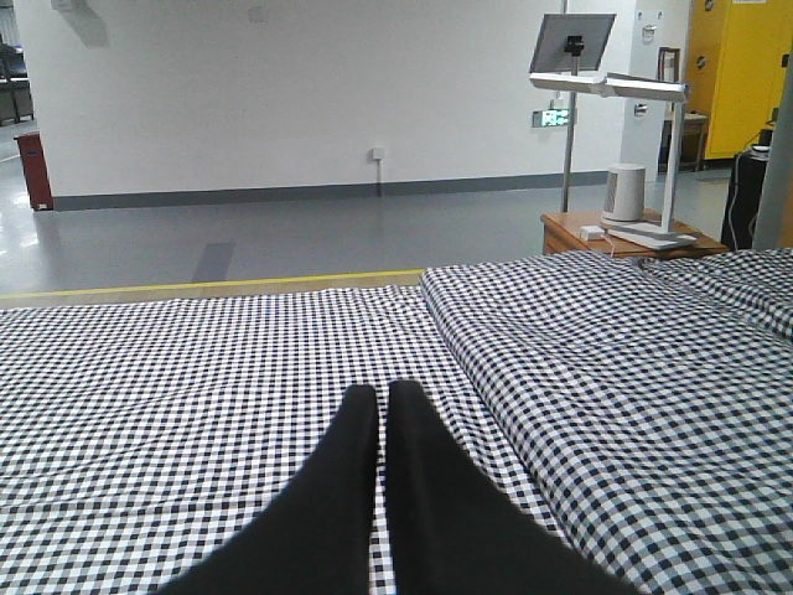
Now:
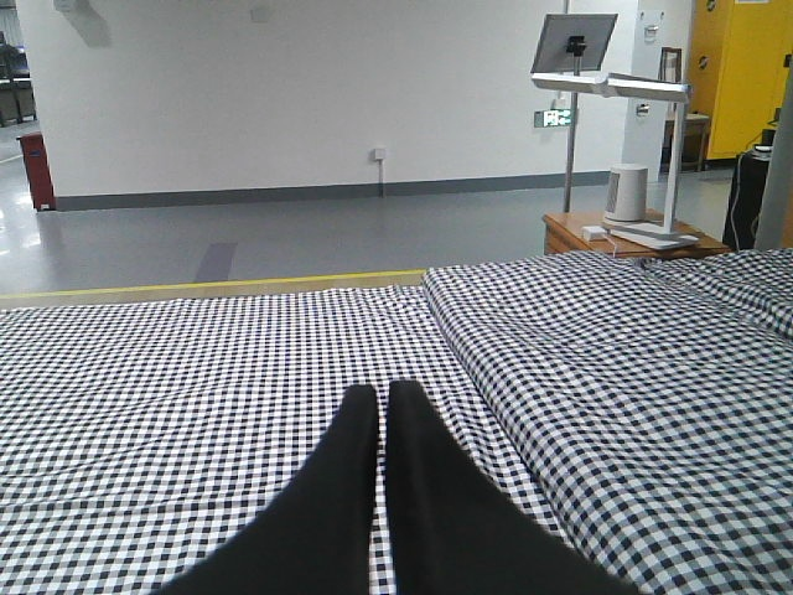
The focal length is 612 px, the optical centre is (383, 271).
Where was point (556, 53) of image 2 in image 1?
[554, 53]
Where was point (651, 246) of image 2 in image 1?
[649, 245]
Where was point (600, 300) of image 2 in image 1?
[598, 300]
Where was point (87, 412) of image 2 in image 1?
[84, 412]
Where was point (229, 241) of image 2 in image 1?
[227, 240]
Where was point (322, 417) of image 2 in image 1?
[321, 417]
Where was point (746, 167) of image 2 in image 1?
[744, 167]
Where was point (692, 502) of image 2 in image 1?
[690, 503]
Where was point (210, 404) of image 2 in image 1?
[207, 405]
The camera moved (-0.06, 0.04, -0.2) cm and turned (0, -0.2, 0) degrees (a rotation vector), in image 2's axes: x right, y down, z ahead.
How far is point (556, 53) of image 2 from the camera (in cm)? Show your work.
Match in image 1: (554, 53)
Lens distortion: small
With the camera's turn undone = (554, 53) rotated by (0, 0.2, 0) degrees = (556, 53)
Shift in x = 556 - 556 = 0 px, too small to triangulate
Depth by eye ≈ 217.3 cm
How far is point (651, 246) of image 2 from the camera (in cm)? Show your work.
Match in image 1: (649, 245)
Lens distortion: small
With the camera's turn undone = (649, 245) rotated by (0, 0.2, 0) degrees = (652, 245)
Shift in x = 652 - 651 = 1 px, too small to triangulate
Depth by eye ≈ 172.9 cm
